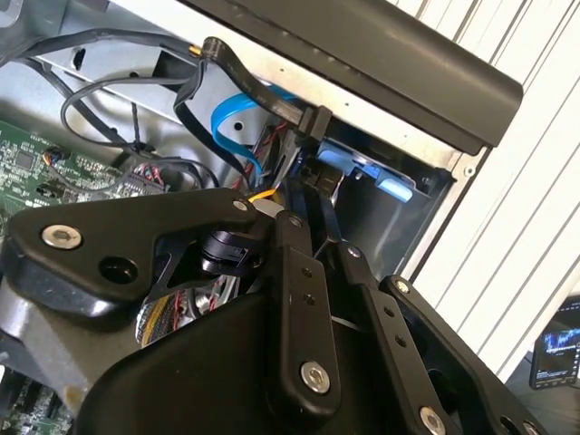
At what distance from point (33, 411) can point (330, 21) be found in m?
0.41

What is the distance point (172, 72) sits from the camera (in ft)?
0.63

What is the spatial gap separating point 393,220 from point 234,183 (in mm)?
149

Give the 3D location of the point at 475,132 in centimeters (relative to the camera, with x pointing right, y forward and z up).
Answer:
(7.8, 15.0, 3.5)

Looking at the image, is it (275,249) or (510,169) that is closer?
(275,249)

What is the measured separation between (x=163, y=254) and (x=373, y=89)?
0.10 m

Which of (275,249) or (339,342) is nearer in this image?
(339,342)

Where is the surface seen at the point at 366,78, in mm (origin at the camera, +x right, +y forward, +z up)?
(30, 140, 54)

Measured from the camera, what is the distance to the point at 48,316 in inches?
2.50

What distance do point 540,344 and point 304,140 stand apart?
604 millimetres

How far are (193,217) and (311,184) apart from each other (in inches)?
3.13

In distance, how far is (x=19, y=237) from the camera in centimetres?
6.3

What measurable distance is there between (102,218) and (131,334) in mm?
27

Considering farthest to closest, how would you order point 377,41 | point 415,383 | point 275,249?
point 377,41, point 275,249, point 415,383

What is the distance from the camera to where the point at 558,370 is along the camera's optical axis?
1.875 feet

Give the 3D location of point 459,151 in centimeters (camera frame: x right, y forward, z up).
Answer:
(7.3, 15.3, 2.8)

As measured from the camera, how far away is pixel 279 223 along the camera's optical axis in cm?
11.7

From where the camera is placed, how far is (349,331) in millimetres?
89

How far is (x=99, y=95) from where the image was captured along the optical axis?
0.28 metres

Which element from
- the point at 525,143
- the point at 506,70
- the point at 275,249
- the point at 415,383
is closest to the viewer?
the point at 415,383

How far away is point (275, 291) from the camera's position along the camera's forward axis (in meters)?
0.09

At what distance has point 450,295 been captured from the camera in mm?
378
